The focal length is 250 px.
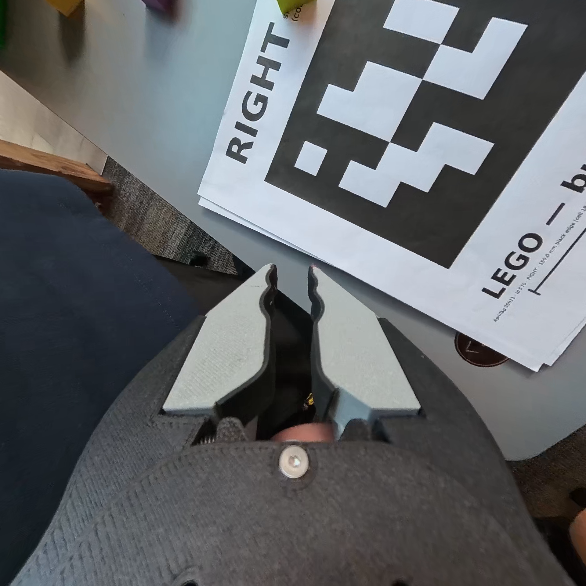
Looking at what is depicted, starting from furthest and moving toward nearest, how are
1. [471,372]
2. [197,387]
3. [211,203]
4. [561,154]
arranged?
[211,203], [471,372], [561,154], [197,387]

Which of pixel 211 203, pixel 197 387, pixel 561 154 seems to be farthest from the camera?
pixel 211 203

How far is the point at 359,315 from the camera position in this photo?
0.10 m

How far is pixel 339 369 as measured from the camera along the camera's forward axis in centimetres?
7.4

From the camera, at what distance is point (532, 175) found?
0.14 m

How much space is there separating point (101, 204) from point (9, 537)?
1338 mm

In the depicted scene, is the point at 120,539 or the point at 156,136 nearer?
the point at 120,539

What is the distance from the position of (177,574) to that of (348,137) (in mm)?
210

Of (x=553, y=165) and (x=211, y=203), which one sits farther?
(x=211, y=203)

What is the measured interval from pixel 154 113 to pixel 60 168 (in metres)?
1.13

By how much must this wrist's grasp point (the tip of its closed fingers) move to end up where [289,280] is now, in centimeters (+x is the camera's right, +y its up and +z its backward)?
(-0.2, -0.4, -5.1)

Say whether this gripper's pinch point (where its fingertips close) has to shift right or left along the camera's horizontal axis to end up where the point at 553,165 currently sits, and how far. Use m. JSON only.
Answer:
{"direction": "right", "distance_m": 0.149}

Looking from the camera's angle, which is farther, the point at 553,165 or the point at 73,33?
the point at 73,33

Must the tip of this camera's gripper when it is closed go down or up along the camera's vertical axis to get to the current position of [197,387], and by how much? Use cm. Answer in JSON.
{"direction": "down", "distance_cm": 4.0}

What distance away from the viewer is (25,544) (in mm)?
97

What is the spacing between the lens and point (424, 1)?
0.481 feet

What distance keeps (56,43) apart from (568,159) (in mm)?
429

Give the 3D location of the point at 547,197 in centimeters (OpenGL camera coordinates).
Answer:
(14.9, 5.6, -14.4)

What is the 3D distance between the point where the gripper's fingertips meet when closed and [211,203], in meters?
0.11

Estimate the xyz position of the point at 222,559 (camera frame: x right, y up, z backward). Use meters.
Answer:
(-0.011, -0.042, -0.038)

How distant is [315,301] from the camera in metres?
0.11

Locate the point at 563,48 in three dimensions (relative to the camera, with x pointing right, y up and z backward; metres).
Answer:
(0.145, 0.131, -0.132)

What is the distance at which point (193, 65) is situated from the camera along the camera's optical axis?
0.20m

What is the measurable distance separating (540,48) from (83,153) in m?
1.59

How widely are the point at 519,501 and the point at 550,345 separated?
0.16 metres

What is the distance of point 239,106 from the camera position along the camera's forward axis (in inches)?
7.54

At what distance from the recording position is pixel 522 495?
813 millimetres
